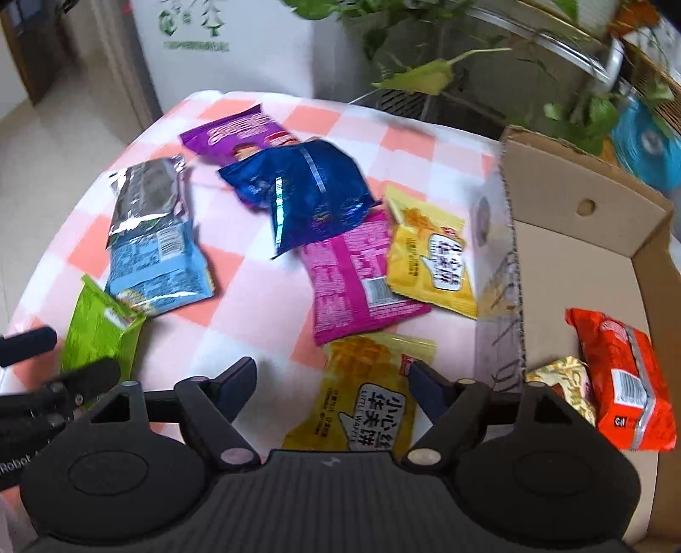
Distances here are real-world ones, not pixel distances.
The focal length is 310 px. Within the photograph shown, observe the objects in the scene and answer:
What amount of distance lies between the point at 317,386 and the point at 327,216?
3.85 inches

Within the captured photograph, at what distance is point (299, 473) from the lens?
5.2cm

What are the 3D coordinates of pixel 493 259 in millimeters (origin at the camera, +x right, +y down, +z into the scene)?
(97, -19, 172)

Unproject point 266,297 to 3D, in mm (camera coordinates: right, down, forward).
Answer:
(-40, 4, 195)

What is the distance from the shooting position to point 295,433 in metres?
0.149

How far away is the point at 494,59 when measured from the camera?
0.354 m

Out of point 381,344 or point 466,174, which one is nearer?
point 381,344

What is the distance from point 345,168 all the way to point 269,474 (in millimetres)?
181

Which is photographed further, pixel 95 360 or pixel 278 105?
pixel 278 105

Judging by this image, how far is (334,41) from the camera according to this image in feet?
0.953

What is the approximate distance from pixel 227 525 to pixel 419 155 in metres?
0.316

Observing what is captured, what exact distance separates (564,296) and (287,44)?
381 millimetres

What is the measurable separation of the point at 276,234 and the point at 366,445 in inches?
4.78

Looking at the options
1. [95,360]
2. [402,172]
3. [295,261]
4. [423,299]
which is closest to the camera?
[95,360]

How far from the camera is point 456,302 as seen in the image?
7.23 inches

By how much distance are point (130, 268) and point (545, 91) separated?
0.572 metres

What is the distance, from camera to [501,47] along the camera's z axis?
0.618 feet

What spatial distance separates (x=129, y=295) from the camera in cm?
17.4

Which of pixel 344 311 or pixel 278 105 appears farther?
pixel 278 105

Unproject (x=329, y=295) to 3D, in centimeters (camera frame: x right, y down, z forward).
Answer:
(-0.1, 0.3, 17.9)

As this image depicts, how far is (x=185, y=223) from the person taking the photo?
0.677ft

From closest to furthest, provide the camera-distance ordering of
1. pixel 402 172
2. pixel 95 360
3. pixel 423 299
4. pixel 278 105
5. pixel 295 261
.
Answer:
pixel 95 360
pixel 423 299
pixel 295 261
pixel 402 172
pixel 278 105

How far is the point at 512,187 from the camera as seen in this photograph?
0.657 feet
